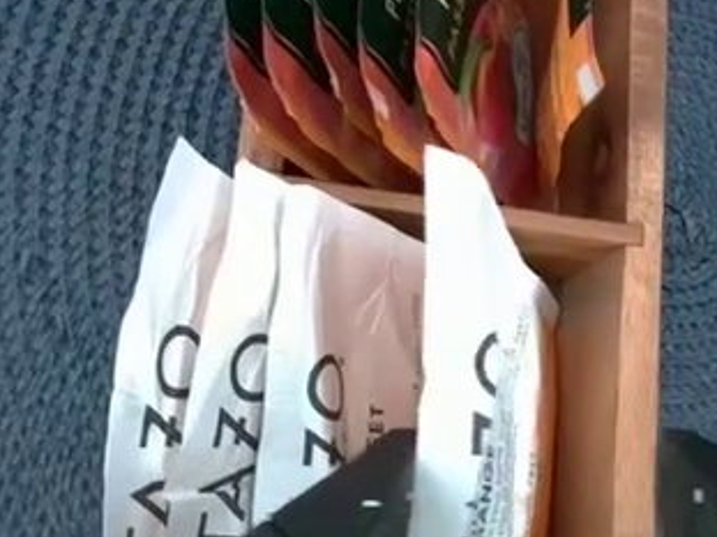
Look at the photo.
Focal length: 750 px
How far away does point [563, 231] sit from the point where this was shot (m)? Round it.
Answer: 0.13
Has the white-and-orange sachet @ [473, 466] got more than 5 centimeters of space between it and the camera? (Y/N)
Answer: Y
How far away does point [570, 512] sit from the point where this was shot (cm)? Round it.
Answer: 13
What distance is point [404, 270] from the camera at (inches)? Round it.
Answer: 4
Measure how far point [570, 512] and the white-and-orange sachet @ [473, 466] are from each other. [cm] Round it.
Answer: 5
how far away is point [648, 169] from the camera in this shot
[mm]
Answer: 144
